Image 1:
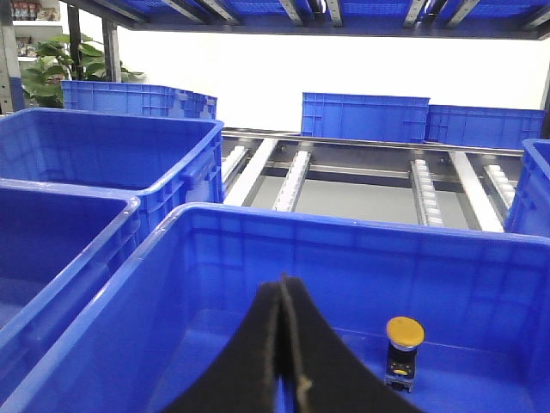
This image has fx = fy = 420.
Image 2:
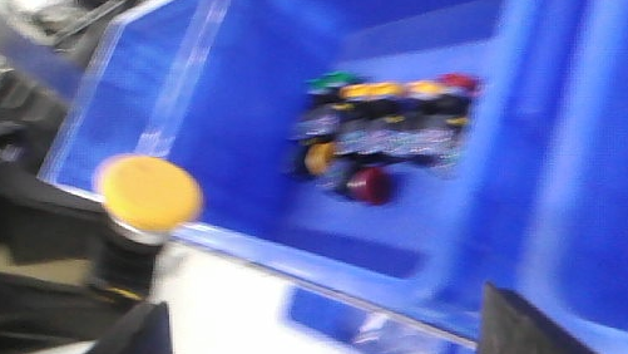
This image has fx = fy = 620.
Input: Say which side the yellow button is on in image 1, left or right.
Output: Right
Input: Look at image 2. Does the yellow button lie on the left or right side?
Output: Left
